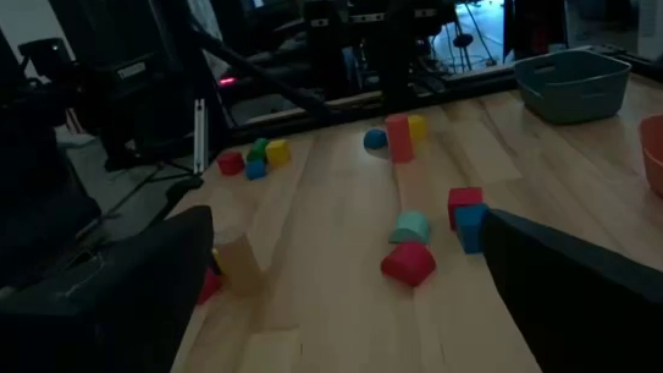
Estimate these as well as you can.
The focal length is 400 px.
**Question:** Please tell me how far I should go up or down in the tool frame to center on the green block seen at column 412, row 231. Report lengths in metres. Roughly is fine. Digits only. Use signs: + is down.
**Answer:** 0.14

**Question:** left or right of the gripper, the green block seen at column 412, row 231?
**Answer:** right

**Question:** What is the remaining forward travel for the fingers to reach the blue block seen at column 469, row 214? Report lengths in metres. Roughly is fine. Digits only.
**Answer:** 0.21

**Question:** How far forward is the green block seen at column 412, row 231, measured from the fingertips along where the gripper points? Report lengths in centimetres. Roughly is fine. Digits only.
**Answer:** 23

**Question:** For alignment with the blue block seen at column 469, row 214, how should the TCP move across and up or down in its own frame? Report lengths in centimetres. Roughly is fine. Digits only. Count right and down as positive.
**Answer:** (13, 12)

